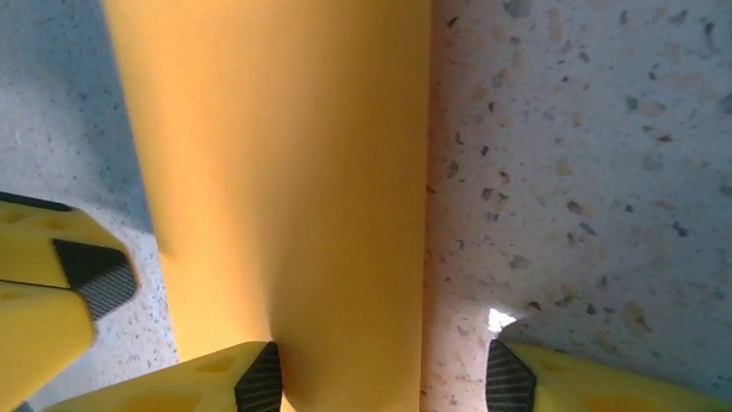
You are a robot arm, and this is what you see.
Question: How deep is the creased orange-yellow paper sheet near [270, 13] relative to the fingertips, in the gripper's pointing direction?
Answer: 1.5 centimeters

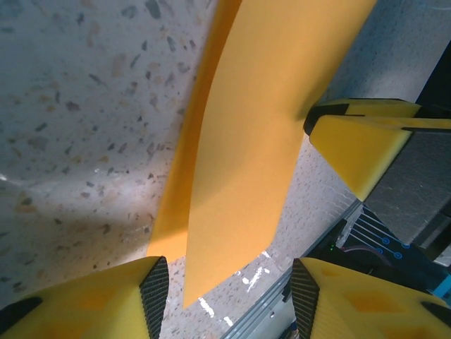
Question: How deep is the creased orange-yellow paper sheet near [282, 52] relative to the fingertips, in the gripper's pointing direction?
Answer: 4.7 centimeters

